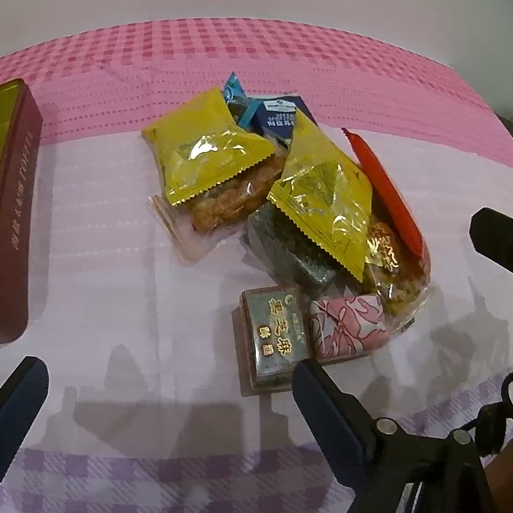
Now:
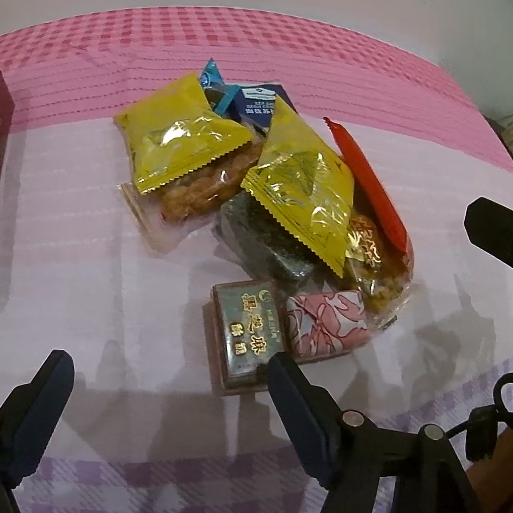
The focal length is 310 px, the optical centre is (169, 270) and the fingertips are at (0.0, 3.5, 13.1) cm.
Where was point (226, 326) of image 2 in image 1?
[254, 329]
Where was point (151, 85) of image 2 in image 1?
[175, 99]
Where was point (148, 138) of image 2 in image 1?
[177, 152]
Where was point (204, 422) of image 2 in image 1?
[231, 419]
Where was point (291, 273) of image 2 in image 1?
[314, 279]
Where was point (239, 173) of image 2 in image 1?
[264, 184]
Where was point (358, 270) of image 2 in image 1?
[377, 275]
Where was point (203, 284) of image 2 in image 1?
[232, 290]
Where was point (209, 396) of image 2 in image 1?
[236, 395]
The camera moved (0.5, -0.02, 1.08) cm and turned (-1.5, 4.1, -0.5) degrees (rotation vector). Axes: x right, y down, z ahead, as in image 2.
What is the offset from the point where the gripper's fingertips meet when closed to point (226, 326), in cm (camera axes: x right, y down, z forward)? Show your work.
In image 1: (254, 329)
Lens distortion: small
Corrected for the turn = (254, 329) rotated by (1.5, -4.1, 0.5) degrees = (230, 320)
Parallax in y = 320 - 326 = -6 px, too small to triangulate
Estimated depth ~ 13.4 cm
Right of the camera = (x - centre x) * depth / focal length = (226 - 169) * 13.4 / 310 = 2.5 cm
Down from the camera = (y - centre y) * depth / focal length = (326 - 270) * 13.4 / 310 = 2.4 cm
From the fingertips = (right, down, depth) - fingertips = (2.5, 2.4, 13.4) - (0.0, 3.5, 13.1) = (2.5, -1.1, 0.3) cm
Would the fingertips close on that exact spot? maybe
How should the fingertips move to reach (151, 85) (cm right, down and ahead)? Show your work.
In image 1: (175, 99)
Lens distortion: too large to triangulate
Estimated depth ~ 24.2 cm
Right of the camera ~ -1.5 cm
Down from the camera ~ -16.6 cm
From the fingertips = (right, down, depth) - fingertips = (-1.5, -16.6, 24.2) - (0.0, 3.5, 13.1) = (-1.5, -20.1, 11.1) cm
Would the fingertips close on that exact spot? no
